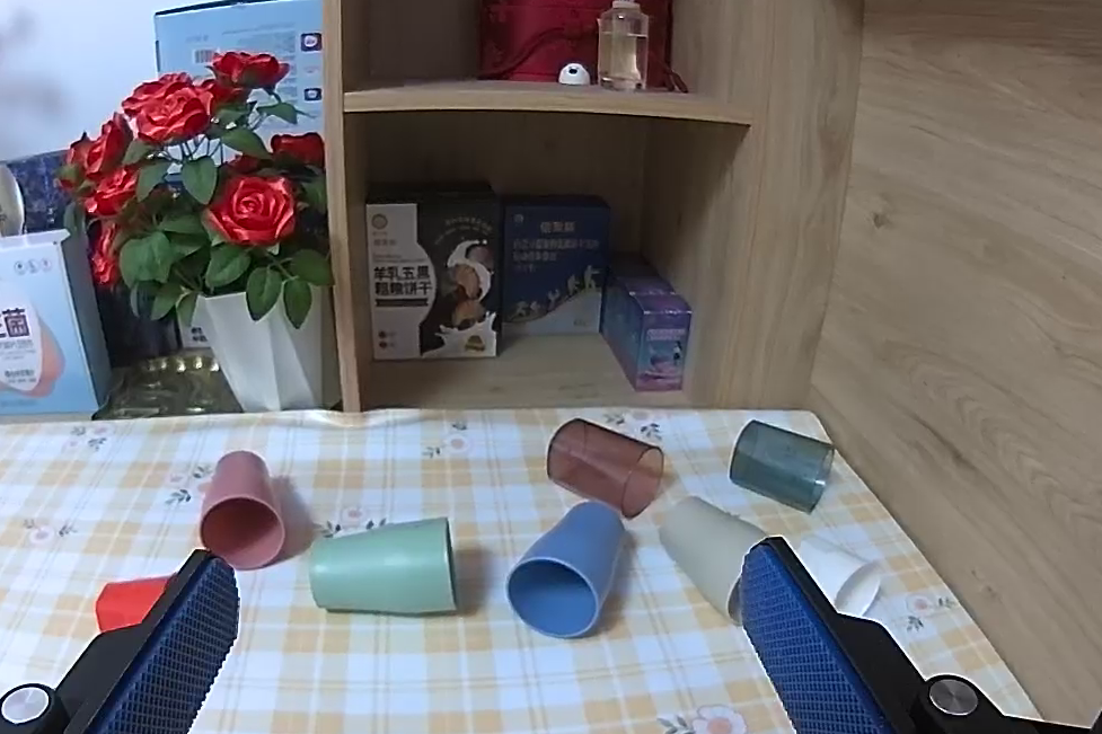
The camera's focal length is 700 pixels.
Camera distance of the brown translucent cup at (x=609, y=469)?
It's about 0.607 m away.
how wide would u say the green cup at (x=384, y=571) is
Approximately 0.064 m.
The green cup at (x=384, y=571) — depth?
Around 0.481 m.
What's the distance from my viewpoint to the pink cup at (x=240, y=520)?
Close to 0.570 m.
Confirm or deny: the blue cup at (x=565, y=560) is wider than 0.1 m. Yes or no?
no
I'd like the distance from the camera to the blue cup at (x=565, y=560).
That's 0.467 m.
